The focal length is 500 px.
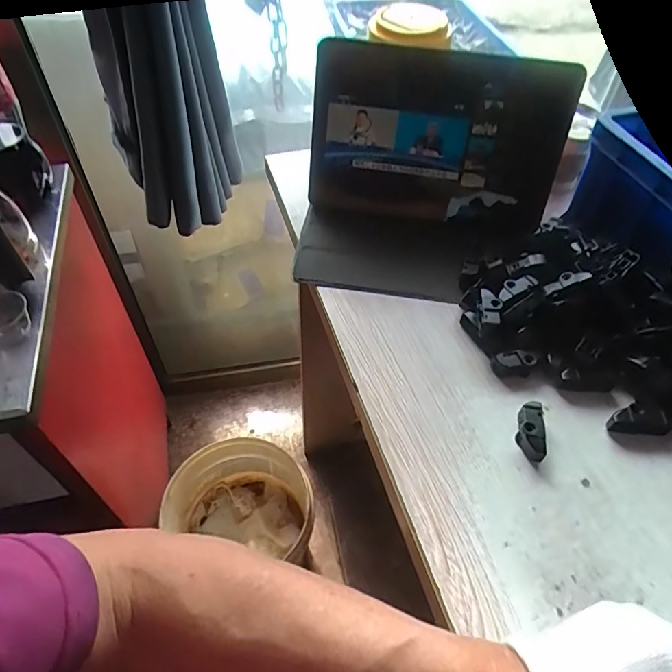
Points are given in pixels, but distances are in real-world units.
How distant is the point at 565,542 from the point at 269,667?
21.5cm

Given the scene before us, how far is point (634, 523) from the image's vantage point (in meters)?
0.358

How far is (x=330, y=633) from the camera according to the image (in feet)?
0.891

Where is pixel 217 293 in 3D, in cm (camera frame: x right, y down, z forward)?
(-31.3, -11.1, 132.3)

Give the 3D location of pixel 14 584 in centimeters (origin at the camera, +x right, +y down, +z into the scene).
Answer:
(-15.1, 11.7, 23.5)

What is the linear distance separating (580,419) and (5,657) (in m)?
0.403

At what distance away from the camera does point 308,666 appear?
267 millimetres

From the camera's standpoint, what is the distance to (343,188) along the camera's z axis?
1.829ft

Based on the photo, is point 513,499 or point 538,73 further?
point 538,73

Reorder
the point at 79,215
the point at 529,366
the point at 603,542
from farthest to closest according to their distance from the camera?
the point at 79,215 → the point at 529,366 → the point at 603,542

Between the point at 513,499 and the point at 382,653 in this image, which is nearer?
the point at 382,653

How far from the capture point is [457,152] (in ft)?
1.714

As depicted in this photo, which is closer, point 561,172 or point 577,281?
point 577,281

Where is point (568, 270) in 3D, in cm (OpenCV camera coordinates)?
(21.2, -6.0, 45.7)

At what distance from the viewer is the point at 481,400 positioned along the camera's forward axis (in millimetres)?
423

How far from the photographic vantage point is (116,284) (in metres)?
0.930

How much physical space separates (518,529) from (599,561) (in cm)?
5.6

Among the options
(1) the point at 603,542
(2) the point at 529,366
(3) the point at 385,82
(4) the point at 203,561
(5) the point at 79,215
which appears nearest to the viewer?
(4) the point at 203,561

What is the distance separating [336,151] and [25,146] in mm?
366

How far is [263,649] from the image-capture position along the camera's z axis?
269 millimetres

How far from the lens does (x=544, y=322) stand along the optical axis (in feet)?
1.434

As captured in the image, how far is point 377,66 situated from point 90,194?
0.474 metres

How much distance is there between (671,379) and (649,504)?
0.351ft
